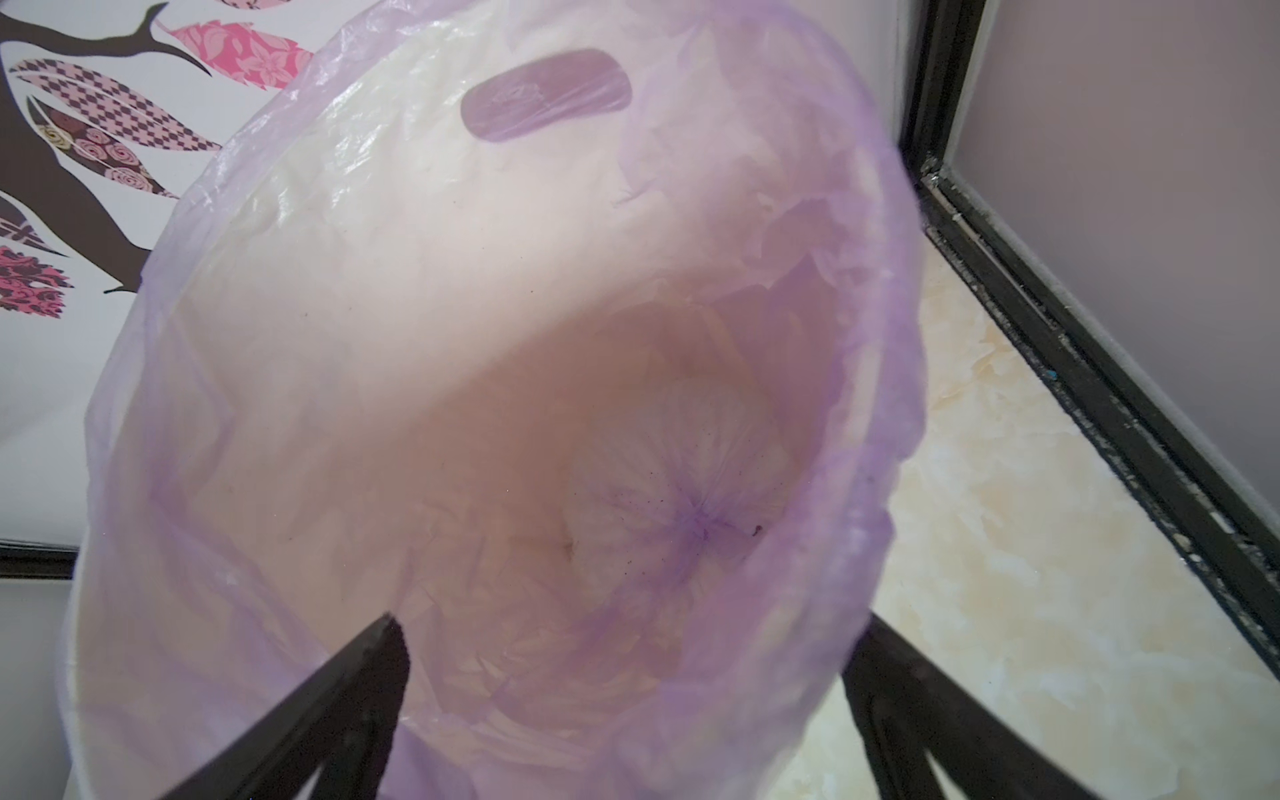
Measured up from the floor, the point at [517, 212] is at 23.5 cm.
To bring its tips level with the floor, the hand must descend 27.4 cm.
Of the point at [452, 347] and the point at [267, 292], the point at [452, 347] is lower.
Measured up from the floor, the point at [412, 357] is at 22.2 cm.
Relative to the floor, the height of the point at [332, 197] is 28.7 cm.
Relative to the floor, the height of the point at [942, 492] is 0.0 cm.
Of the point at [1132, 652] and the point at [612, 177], the point at [1132, 652] is lower.
